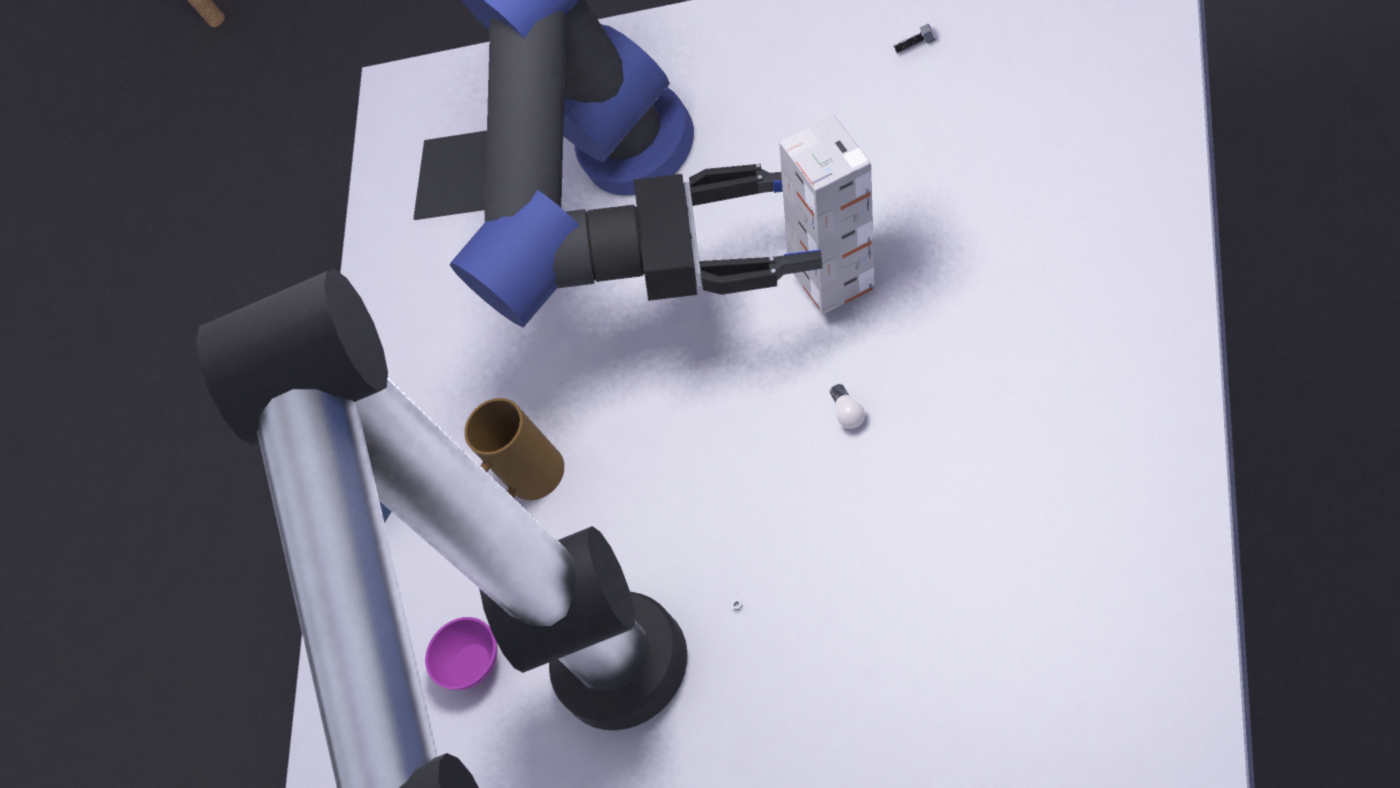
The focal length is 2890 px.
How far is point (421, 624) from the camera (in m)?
3.047
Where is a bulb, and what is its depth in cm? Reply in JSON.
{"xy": [847, 407], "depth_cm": 294.5}
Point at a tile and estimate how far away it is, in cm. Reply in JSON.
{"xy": [452, 176], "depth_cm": 331.6}
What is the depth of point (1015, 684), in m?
2.766
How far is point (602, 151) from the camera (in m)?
3.119
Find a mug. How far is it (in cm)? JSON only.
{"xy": [514, 449], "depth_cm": 298.4}
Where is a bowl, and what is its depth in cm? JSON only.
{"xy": [461, 654], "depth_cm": 300.6}
